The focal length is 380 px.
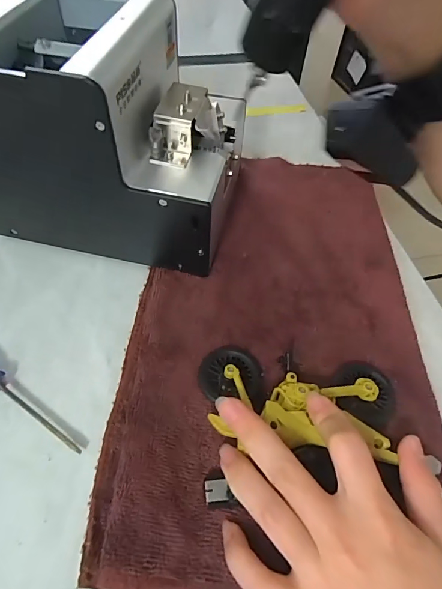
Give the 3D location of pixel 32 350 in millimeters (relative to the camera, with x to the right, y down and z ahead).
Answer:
(-128, 38, 259)

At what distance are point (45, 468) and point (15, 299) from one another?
12.5cm

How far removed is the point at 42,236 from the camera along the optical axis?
0.293 metres

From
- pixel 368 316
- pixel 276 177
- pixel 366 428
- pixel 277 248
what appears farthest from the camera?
pixel 276 177

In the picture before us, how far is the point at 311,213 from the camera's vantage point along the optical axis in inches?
12.70

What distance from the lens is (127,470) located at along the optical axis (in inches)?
8.03

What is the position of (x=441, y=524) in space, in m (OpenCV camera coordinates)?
(0.104, 0.108, 0.188)

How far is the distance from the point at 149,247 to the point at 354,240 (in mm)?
164

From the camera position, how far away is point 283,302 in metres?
0.281

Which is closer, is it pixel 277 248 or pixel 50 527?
pixel 50 527

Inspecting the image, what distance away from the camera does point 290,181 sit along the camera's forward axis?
34.5 centimetres

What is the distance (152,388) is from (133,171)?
13.6 cm

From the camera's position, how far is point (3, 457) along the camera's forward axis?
0.220 metres

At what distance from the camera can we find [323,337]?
0.875 feet

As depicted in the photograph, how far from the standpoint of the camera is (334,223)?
319mm

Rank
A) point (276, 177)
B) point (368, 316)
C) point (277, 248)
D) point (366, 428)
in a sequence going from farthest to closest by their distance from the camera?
point (276, 177), point (277, 248), point (368, 316), point (366, 428)

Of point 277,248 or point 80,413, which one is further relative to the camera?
point 277,248

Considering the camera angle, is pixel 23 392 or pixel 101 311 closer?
pixel 23 392

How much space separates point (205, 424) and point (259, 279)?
0.114 m

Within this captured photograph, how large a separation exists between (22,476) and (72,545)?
0.157ft

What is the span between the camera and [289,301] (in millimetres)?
282

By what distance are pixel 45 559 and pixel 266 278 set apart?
0.696ft

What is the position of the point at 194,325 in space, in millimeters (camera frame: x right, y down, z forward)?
(-18, 20, 261)
